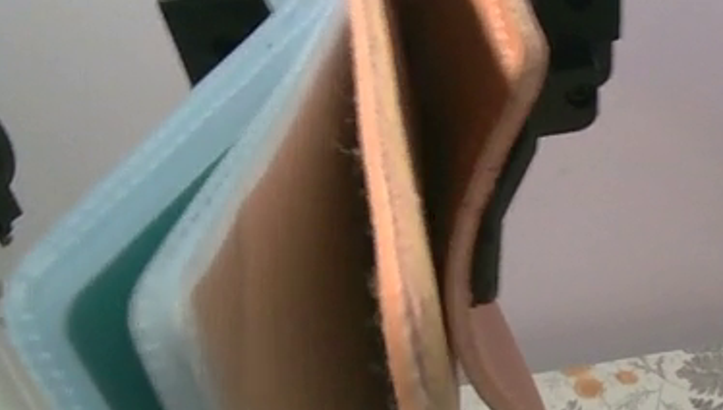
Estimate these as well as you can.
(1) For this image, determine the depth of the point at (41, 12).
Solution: Roughly 0.678 m.
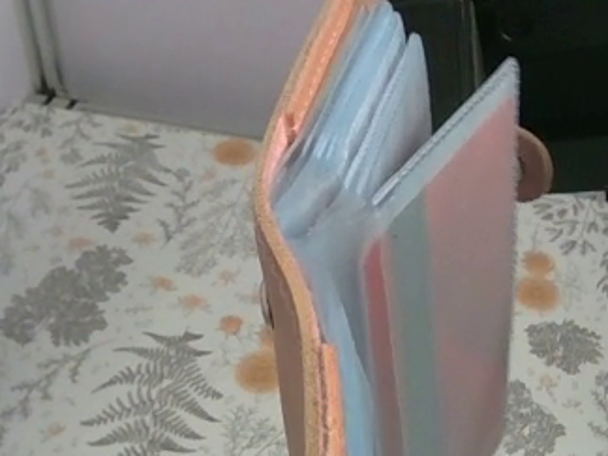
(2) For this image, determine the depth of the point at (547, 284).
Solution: Roughly 0.717 m.
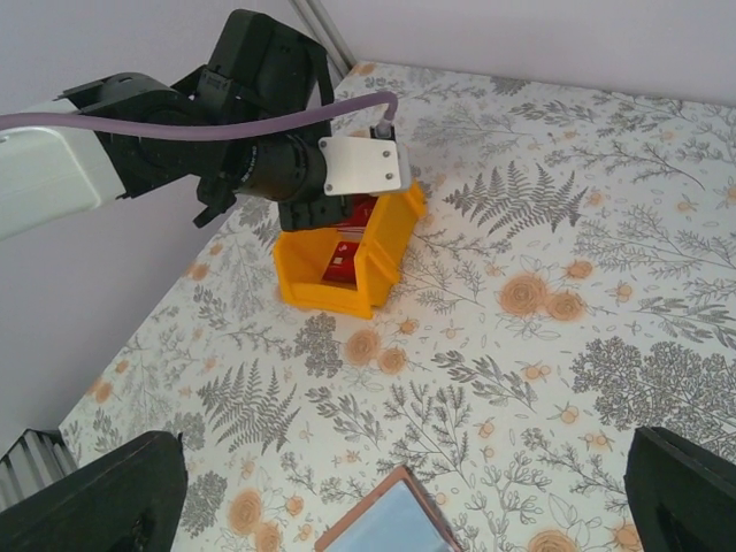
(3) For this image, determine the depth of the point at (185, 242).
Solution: Roughly 0.770 m.
